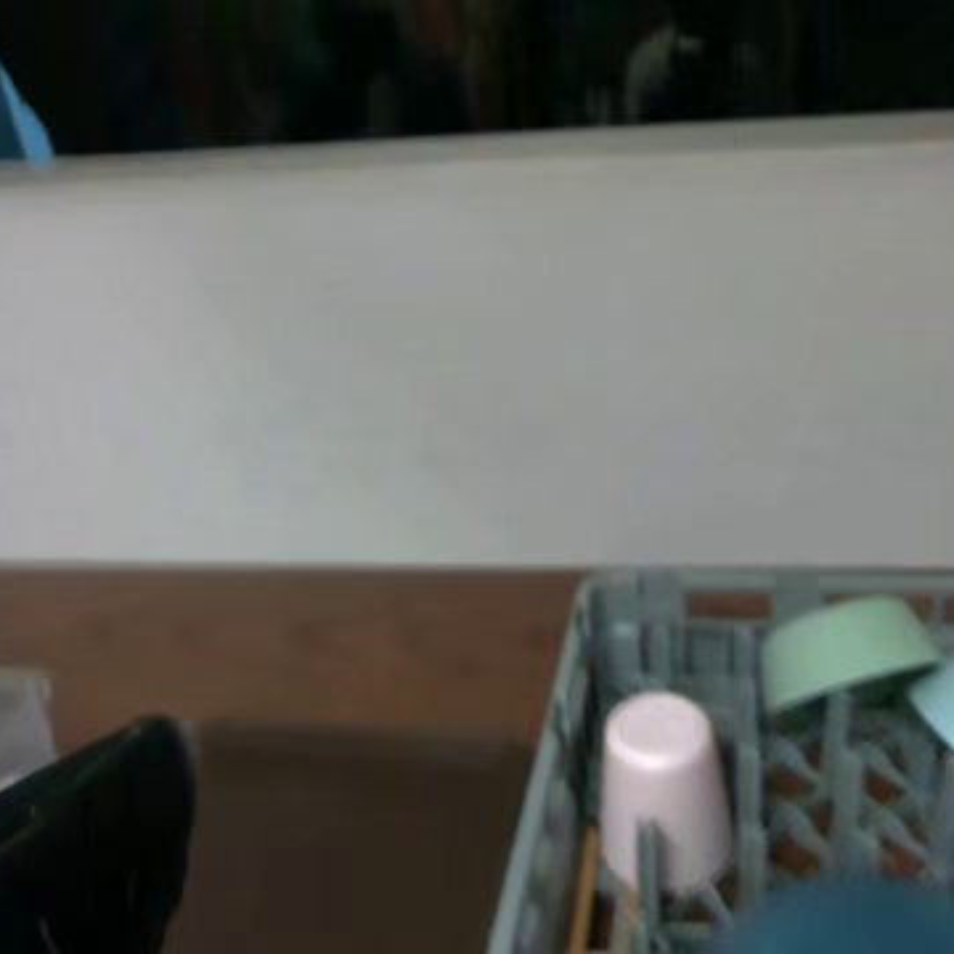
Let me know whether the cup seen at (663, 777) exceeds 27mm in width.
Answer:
yes
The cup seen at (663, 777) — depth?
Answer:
approx. 43.4cm
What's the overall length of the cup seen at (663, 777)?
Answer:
approx. 10.2cm
